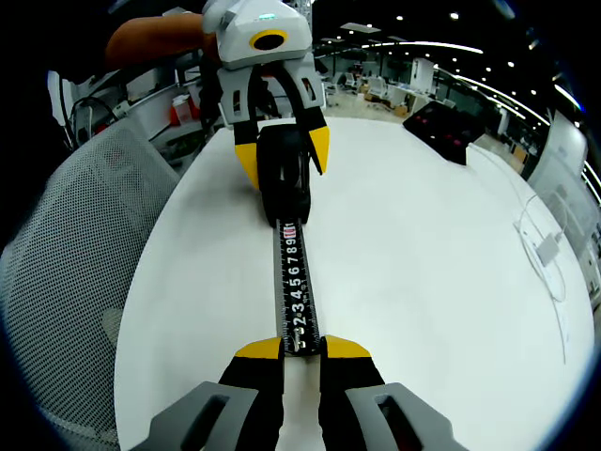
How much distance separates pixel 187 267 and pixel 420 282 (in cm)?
21.0

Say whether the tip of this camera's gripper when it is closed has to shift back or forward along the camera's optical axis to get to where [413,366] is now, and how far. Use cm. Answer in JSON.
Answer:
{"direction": "back", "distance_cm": 2.1}

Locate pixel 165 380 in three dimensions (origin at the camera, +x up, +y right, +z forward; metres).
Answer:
(-0.107, -0.103, 0.094)

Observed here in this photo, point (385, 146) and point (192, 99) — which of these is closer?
point (385, 146)

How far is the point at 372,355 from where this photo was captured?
114 mm

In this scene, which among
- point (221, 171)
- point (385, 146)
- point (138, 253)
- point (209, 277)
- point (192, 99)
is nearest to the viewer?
point (209, 277)

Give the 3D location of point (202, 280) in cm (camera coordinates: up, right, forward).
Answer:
(-3.6, -8.7, 15.4)

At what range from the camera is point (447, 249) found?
0.554 feet

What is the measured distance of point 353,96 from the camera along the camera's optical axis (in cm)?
337.4

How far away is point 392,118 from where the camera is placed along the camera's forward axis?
2599 millimetres

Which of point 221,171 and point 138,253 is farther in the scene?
point 221,171

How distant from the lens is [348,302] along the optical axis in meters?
0.141

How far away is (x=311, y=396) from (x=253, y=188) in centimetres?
22.6

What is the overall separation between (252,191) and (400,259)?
7.23 inches

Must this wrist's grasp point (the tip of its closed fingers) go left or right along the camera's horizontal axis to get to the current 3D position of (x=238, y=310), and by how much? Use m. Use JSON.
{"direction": "left", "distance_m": 0.052}

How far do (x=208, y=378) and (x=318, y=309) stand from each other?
0.318 ft

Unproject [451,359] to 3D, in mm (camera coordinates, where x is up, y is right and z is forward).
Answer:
(-95, 116, 101)

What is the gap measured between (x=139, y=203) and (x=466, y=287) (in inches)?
16.21

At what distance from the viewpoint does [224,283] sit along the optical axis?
0.501 ft

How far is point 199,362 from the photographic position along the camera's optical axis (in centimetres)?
10.9

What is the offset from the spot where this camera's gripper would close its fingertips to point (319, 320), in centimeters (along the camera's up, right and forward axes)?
(0.3, 0.8, 0.7)

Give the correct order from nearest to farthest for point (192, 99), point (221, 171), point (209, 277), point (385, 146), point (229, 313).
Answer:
1. point (229, 313)
2. point (209, 277)
3. point (221, 171)
4. point (385, 146)
5. point (192, 99)

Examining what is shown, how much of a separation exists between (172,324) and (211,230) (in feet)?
0.339

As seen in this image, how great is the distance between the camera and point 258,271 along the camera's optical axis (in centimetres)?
16.1

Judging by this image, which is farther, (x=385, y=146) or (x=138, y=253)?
(x=385, y=146)

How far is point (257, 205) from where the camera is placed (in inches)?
8.53

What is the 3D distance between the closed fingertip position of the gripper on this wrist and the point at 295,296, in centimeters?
2.5
